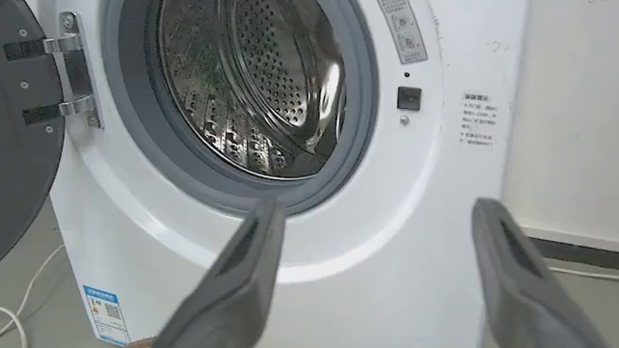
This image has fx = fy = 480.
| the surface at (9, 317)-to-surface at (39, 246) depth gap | 23 cm |
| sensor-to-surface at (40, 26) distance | 56 cm |
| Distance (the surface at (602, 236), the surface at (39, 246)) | 125 cm |
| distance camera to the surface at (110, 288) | 73 cm |
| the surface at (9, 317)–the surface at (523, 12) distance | 101 cm |
